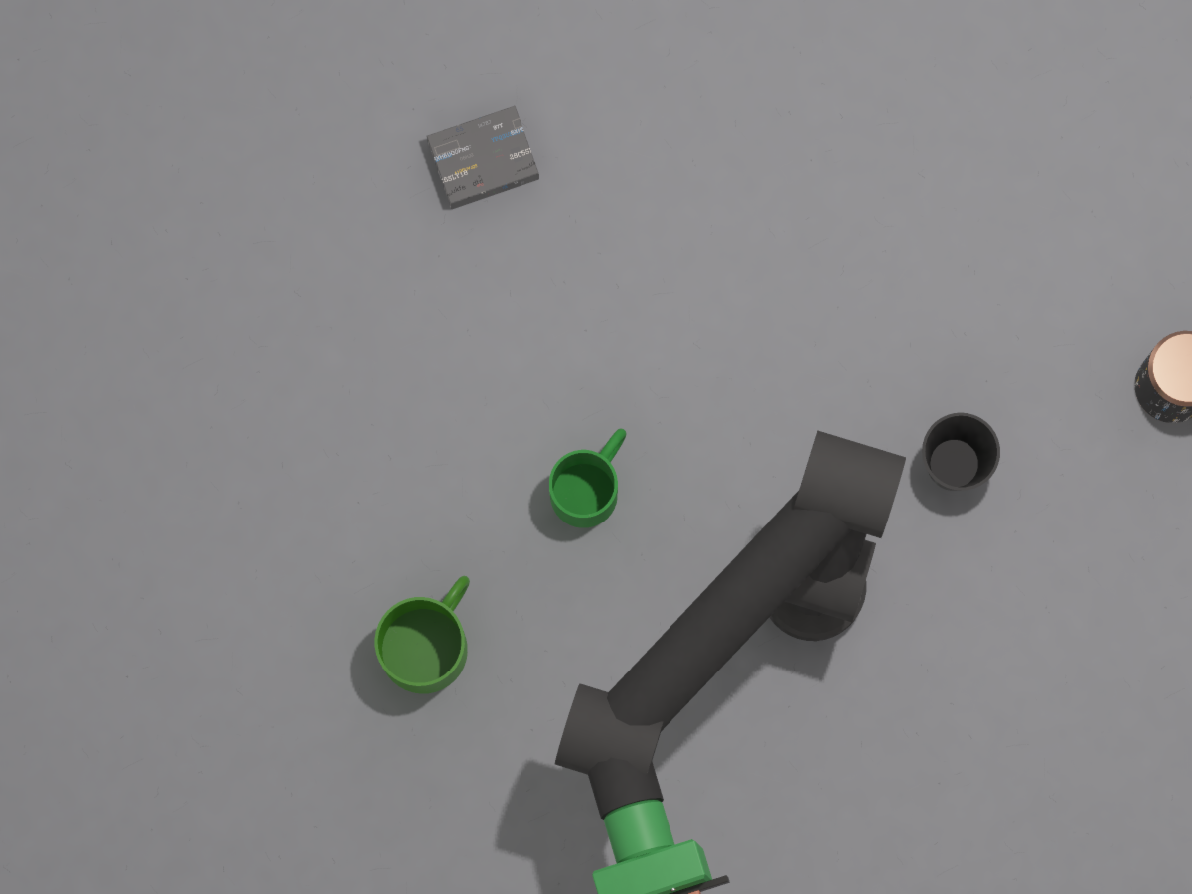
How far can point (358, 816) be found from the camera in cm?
391.0

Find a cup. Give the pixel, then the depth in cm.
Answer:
[961, 452], 395.7 cm

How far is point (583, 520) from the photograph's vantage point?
3.892m

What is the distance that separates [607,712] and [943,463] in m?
0.479

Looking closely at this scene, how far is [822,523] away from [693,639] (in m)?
0.159

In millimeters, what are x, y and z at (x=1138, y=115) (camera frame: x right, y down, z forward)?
(539, -329, 4012)

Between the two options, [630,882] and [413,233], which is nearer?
[630,882]

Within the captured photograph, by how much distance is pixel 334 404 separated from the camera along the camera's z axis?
397.1 centimetres

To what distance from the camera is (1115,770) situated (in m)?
3.914

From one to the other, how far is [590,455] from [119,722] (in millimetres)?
526

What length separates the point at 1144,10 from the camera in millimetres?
4028

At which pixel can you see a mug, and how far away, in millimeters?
(423,642), 3931 millimeters

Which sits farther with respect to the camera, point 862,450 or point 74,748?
point 74,748

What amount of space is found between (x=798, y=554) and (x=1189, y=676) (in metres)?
0.501

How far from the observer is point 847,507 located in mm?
3625

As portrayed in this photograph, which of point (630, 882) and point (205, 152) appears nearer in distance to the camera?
point (630, 882)

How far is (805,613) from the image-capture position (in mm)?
3895

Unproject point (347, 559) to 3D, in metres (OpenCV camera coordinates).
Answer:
(-0.243, 0.110, 3.948)

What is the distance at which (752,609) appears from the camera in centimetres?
366.0
